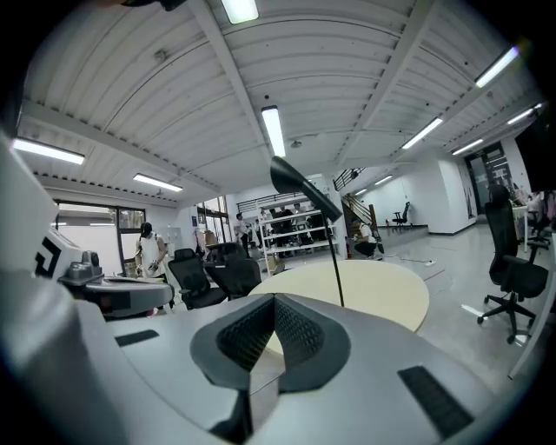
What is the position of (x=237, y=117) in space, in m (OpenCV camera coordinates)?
(-0.575, -1.706, 1.674)

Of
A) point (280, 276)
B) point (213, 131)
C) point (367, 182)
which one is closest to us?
point (280, 276)

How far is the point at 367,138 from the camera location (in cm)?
252.4

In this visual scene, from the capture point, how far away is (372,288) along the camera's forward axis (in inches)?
22.22

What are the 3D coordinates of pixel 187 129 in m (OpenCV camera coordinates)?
(-1.383, -1.556, 1.581)

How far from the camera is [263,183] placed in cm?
406.6

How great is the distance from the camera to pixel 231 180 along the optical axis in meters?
3.898

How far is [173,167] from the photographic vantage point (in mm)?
2341

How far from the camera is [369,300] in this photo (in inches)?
18.71

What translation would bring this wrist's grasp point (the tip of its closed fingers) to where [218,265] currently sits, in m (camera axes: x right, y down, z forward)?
(-0.414, 0.235, 0.824)

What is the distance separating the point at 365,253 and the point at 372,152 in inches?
120.02

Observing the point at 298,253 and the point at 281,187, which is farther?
the point at 298,253

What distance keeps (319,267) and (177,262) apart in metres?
1.884

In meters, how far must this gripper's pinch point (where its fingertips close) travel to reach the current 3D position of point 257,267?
0.883

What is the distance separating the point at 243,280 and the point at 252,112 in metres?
2.006

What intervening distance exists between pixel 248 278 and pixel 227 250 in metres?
0.267

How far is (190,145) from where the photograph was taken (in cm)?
197.7

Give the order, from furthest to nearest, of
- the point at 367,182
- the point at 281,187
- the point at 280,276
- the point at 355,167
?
1. the point at 367,182
2. the point at 355,167
3. the point at 280,276
4. the point at 281,187

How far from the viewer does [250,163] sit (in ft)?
10.469

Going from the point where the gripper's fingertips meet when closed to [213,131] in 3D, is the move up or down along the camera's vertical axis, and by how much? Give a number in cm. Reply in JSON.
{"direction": "up", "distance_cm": 166.6}

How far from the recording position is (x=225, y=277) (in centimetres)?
100.9

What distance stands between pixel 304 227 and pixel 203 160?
3.005 m

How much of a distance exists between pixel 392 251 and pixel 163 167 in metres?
6.024

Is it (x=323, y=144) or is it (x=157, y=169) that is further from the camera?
(x=323, y=144)

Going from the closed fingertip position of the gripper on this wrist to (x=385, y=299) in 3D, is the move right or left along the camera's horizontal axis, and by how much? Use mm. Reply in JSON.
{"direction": "right", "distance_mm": 493}

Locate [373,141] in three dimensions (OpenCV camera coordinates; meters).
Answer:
(2.591, -2.242, 2.606)
